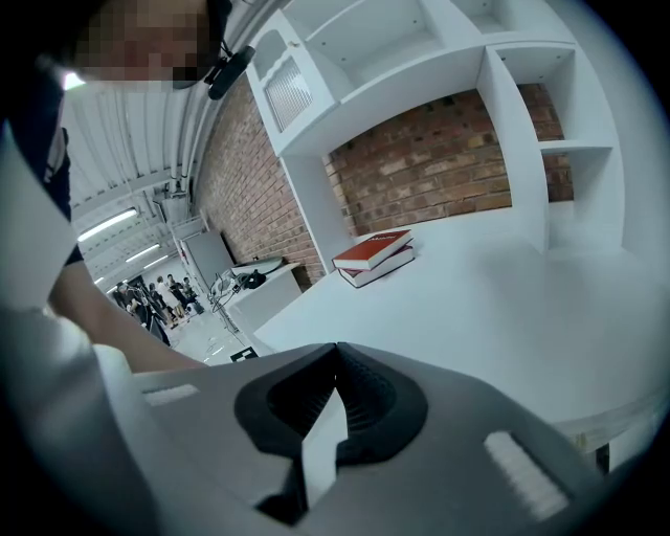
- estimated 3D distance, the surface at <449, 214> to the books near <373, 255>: 41.4 cm
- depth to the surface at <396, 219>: 67.5 cm
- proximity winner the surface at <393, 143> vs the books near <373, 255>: The books near <373, 255>
